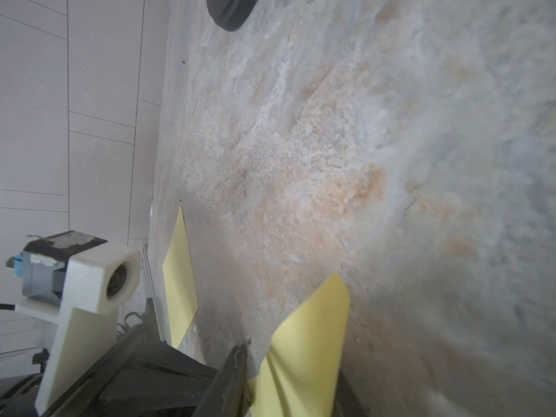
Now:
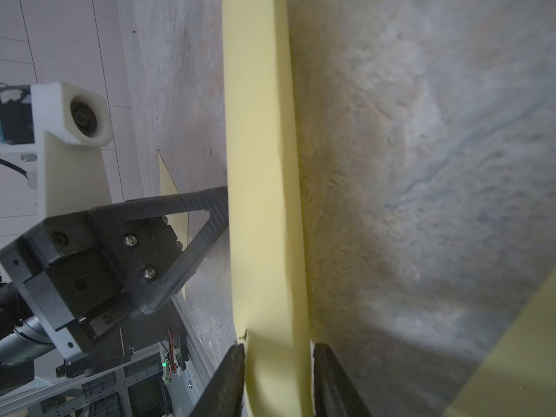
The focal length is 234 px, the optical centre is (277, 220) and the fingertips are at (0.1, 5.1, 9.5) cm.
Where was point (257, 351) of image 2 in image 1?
out of view
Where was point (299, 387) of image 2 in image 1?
out of view
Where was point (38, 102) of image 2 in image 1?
[74, 278]
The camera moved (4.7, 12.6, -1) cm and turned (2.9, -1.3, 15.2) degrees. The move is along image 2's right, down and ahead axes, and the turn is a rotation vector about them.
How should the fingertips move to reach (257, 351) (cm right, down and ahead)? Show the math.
Match in image 1: out of view, so can't triangulate
Depth ~ 8.6 cm
Right of the camera ~ -0.7 cm
Down from the camera ~ 4.5 cm
From the fingertips = (right, down, depth) - fingertips = (-0.7, 4.5, 8.6) - (0.1, 5.1, 9.5) = (-0.8, -0.6, -0.9) cm
Between the fingers? yes
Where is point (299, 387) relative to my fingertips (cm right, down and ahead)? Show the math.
Match in image 1: out of view, so can't triangulate
Depth ~ 7.6 cm
Right of the camera ~ 0.7 cm
Down from the camera ~ 5.0 cm
From the fingertips = (right, down, depth) - fingertips = (0.7, 5.0, 7.6) - (0.1, 5.1, 9.5) = (0.6, -0.1, -1.9) cm
Between the fingers? yes
